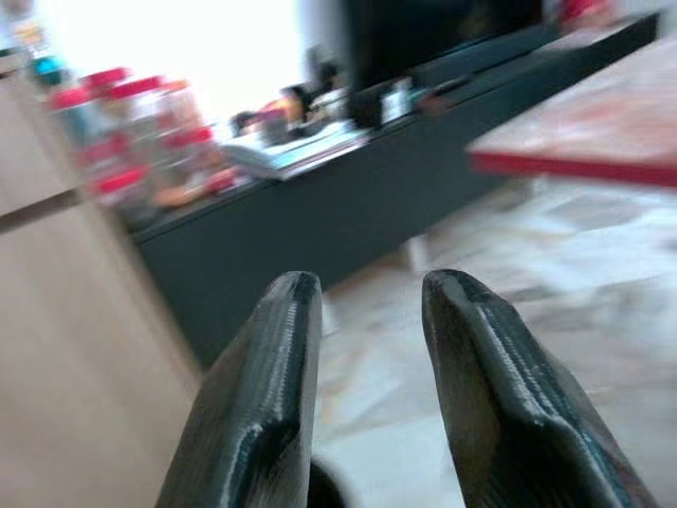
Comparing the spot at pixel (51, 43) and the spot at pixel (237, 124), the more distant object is the spot at pixel (237, 124).
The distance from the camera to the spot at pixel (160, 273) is 86.1 cm.
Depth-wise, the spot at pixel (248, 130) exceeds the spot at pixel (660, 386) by 29.1 cm.
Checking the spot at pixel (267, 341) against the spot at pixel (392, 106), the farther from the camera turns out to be the spot at pixel (392, 106).
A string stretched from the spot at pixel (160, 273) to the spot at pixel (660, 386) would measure 105.3 cm.
